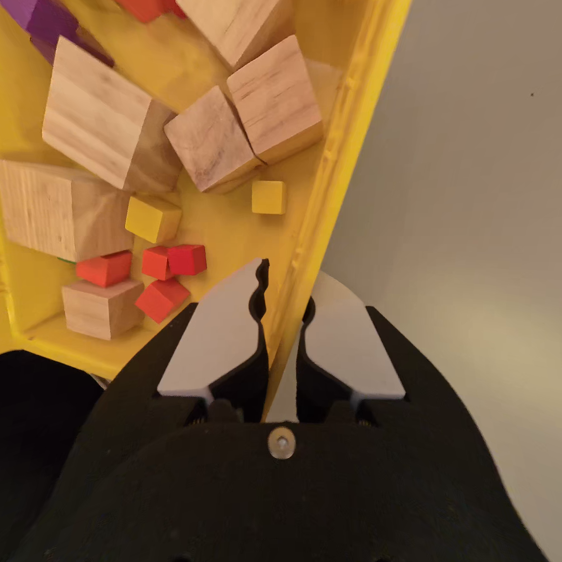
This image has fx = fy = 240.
| distant one of the purple block at (x=48, y=21), the spot at pixel (x=374, y=32) | The purple block at (x=48, y=21) |
| distant one of the spot at pixel (x=358, y=70), the spot at pixel (x=501, y=157) | The spot at pixel (x=501, y=157) |
| distant one of the spot at pixel (x=560, y=312), the spot at pixel (x=561, y=14) | The spot at pixel (x=560, y=312) |
| distant one of the spot at pixel (x=260, y=272), the spot at pixel (x=535, y=131) | The spot at pixel (x=535, y=131) |
| the purple block at (x=48, y=21) → the spot at pixel (x=535, y=131) length | 26.3 cm |
| distance between the spot at pixel (x=561, y=14) and the spot at pixel (x=358, y=70) | 13.6 cm |
| the spot at pixel (x=501, y=157)–the spot at pixel (x=374, y=32) distance | 12.4 cm |
